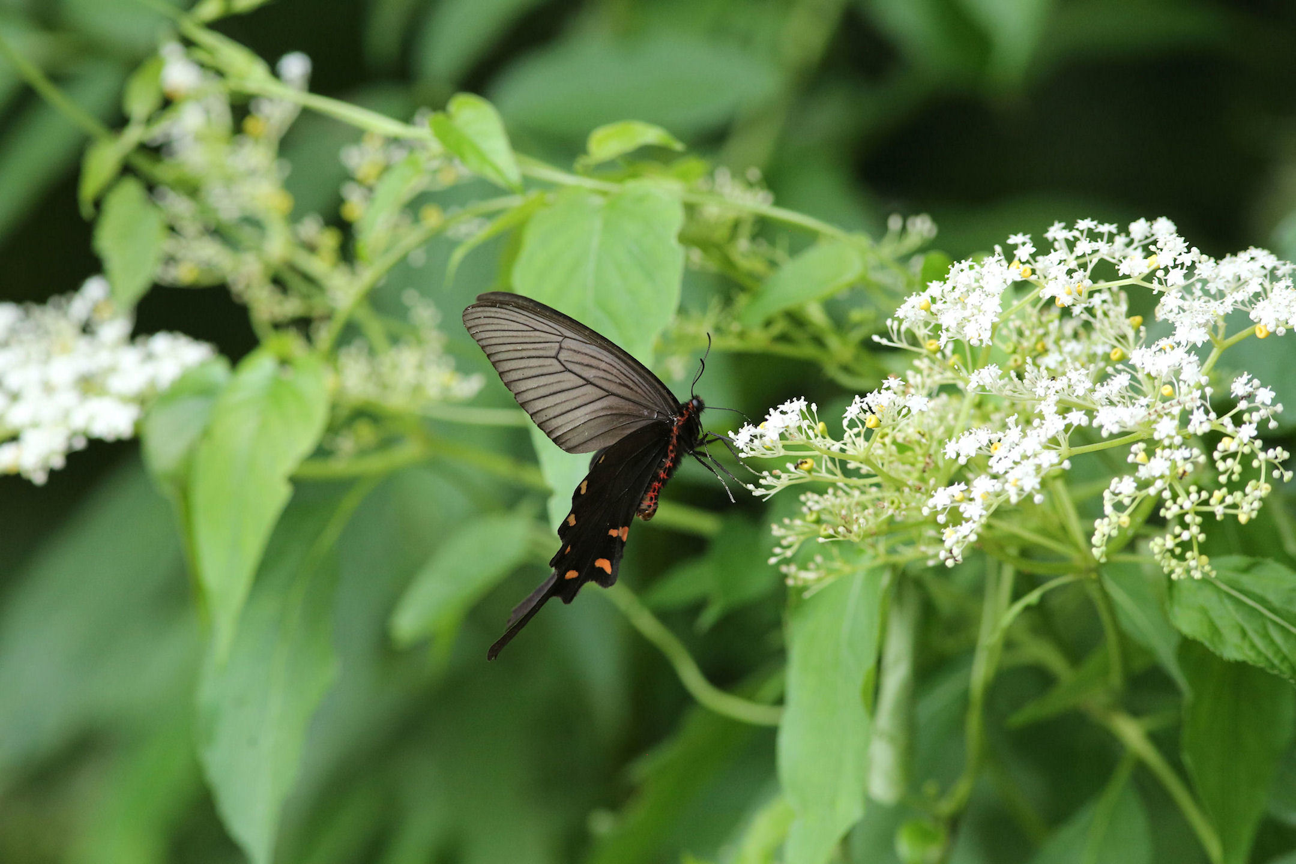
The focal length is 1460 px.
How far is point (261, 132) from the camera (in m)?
0.41
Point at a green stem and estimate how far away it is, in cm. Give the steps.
Position in the image: (980, 684)
Edge pixels: (957, 813), (1003, 565)
Size in the image = √((1003 − 957)² + (813 − 565)²) = 252 px
Actual size ≈ 5.6 cm
Distance from the camera = focal length × actual size ÷ size in the image = 1460 × 5.6 ÷ 252 = 32.4 cm
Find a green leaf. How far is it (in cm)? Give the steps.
Position in the image: (603, 282)
Edge pixels: (551, 521), (626, 186)
Size in the image = √((626 − 551)² + (521 − 186)²) = 343 px
Actual size ≈ 6.8 cm
Distance from the camera = focal length × actual size ÷ size in the image = 1460 × 6.8 ÷ 343 = 28.9 cm
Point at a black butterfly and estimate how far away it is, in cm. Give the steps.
Position in the image: (586, 424)
Edge pixels: (555, 310), (614, 579)
Size in the image = √((614 − 555)² + (579 − 310)²) = 275 px
Actual size ≈ 5.3 cm
Distance from the camera = focal length × actual size ÷ size in the image = 1460 × 5.3 ÷ 275 = 28.1 cm
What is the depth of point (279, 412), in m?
0.32
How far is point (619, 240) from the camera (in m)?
0.29
